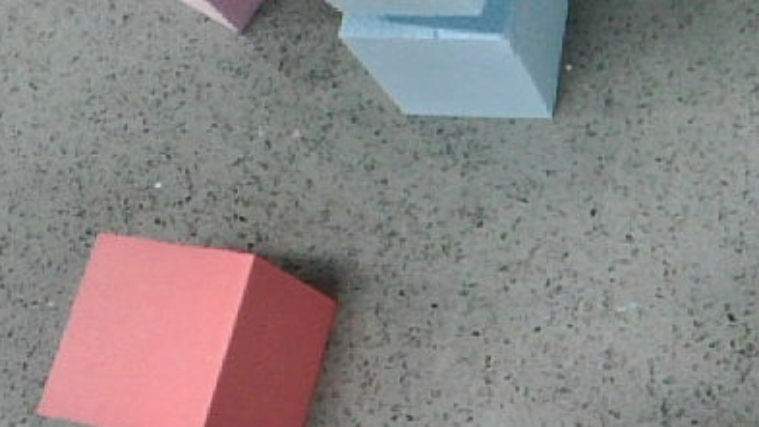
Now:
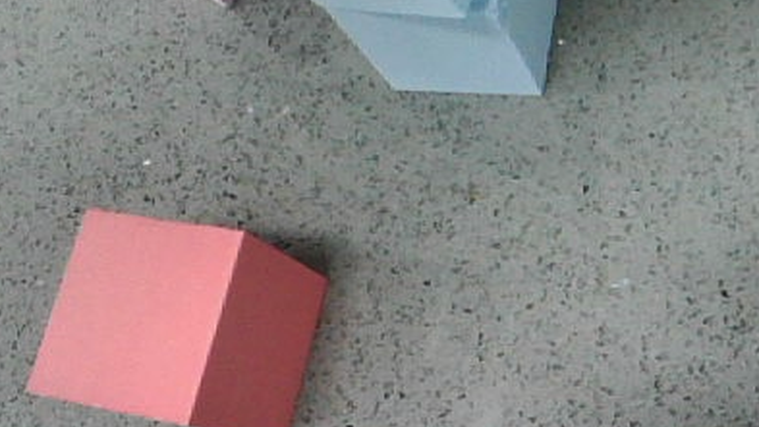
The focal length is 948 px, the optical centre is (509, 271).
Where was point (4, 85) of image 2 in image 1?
[18, 109]
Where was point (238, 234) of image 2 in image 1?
[248, 257]
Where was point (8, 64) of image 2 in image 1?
[22, 88]
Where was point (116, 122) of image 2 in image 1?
[128, 145]
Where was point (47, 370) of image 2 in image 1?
[57, 391]
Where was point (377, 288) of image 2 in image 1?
[385, 311]
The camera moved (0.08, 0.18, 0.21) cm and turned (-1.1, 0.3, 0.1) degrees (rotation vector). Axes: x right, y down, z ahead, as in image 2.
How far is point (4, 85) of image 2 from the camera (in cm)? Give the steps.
Same point in image 1: (18, 109)
Lens distortion: small
With the camera's turn undone = (18, 109) rotated by (1.1, -0.3, -0.1) degrees = (10, 91)
Disparity in x = 10 − 4 = 6 px, too small to triangulate
Estimated depth ≈ 41.7 cm
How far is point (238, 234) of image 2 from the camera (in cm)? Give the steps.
Same point in image 1: (248, 257)
Lens distortion: small
With the camera's turn undone = (248, 257) rotated by (1.1, -0.3, -0.1) degrees = (242, 239)
Disparity in y = 239 − 234 = 5 px, too small to triangulate
Estimated depth ≈ 29.6 cm
